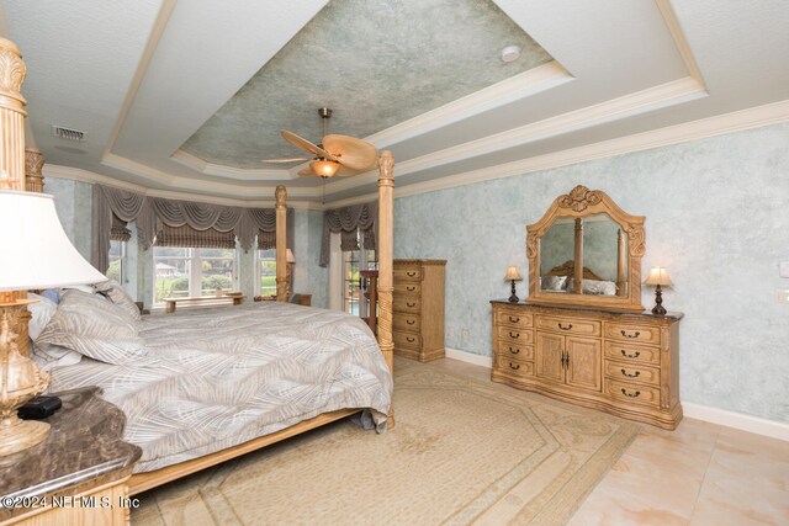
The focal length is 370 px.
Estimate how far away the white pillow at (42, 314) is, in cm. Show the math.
Edge pixels: (40, 294), (35, 340)
Actual size: about 23.9 cm
Size in the image = sqrt((40 - 35)^2 + (340 - 294)^2) = 46 px
Depth = focal length * actual size / size in the image = 370 * 23.9 / 46 = 192.2 cm
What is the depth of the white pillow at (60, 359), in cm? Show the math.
Edge pixels: (31, 356), (82, 357)
Actual size: about 24.4 cm
Size in the image = sqrt((82 - 31)^2 + (357 - 356)^2) = 51 px
Depth = focal length * actual size / size in the image = 370 * 24.4 / 51 = 177.0 cm
